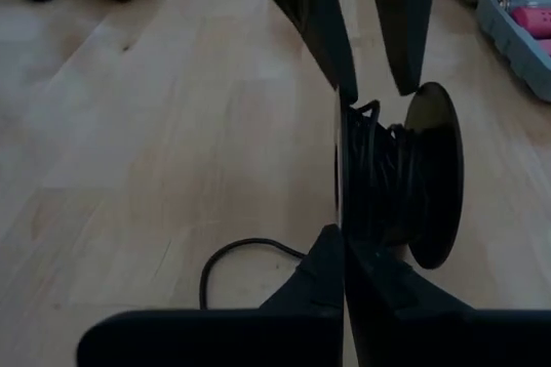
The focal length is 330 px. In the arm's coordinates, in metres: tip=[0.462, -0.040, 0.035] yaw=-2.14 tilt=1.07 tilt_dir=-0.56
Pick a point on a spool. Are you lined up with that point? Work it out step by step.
Spool: at (401, 172)
Going straight down, the gripper lands at: (338, 285)
Offset right in the image: about 0.020 m
Offset up in the image: about 0.020 m
Image right, in the arm's axes = (cos(yaw), sin(yaw)) = (cos(-2.14), sin(-2.14)) = (-0.539, -0.842)
Image up, in the arm's axes = (-sin(yaw), cos(yaw)) = (0.842, -0.539)
Move = offset right * image right + offset up * image up = 0.020 * (-0.539, -0.842) + 0.020 * (0.842, -0.539) = (0.006, -0.028) m
Target = tip + move = (0.462, -0.040) + (0.006, -0.028) = (0.468, -0.068) m
Distance to move = sqrt(0.006^2 + (-0.028)^2) = 0.029 m
Lined up (within 0.02 m)? 0.029 >= 0.02, so no
